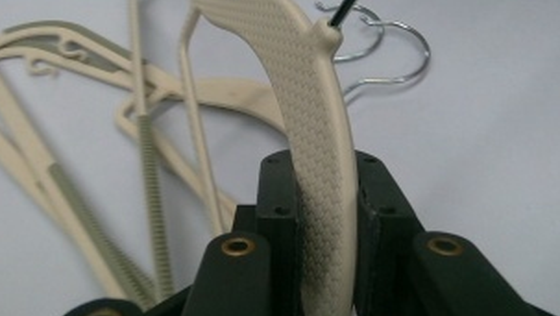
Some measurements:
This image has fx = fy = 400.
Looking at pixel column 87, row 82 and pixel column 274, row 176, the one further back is pixel column 87, row 82.
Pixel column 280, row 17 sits 0.095 m from the camera.
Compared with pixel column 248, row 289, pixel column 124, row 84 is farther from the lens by 0.181 m.
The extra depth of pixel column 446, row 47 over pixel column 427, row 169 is 0.036 m.
